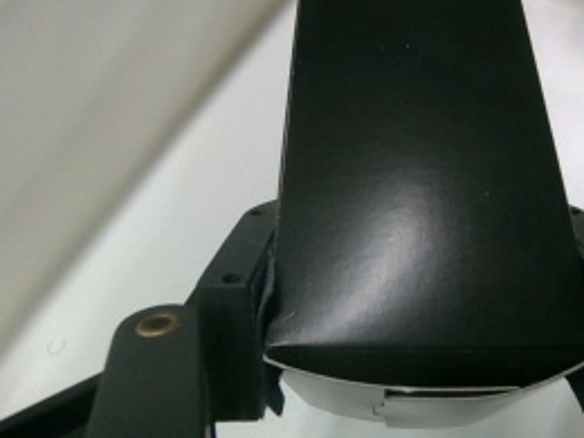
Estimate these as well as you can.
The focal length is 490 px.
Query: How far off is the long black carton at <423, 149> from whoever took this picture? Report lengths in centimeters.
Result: 8.9 centimetres.
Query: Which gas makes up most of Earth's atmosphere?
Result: nitrogen
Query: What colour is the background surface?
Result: It's a pale greyish white.
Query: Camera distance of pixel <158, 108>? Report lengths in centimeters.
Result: 19.9 centimetres.
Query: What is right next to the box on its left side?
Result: a dark gripper finger
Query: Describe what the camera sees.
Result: A close-up of a glossy black box between dark gripper parts, with a pale whitish surface behind it.
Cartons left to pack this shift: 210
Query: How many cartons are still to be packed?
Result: 210 cartons
